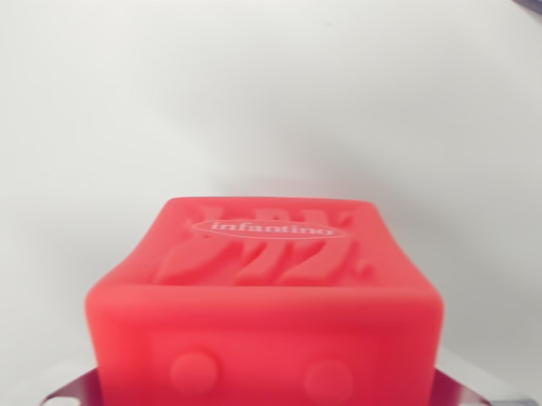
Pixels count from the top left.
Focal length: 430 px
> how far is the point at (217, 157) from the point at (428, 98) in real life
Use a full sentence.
As the crow flies, the point at (428, 98) to the point at (217, 157) is 7.6cm.
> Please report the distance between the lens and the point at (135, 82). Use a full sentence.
From the lens, the point at (135, 82) is about 14.7cm away.
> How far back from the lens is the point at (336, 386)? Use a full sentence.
The point at (336, 386) lies at roughly 7.3cm from the camera.
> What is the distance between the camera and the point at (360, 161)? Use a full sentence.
In camera coordinates, the point at (360, 161) has a depth of 15.4cm.
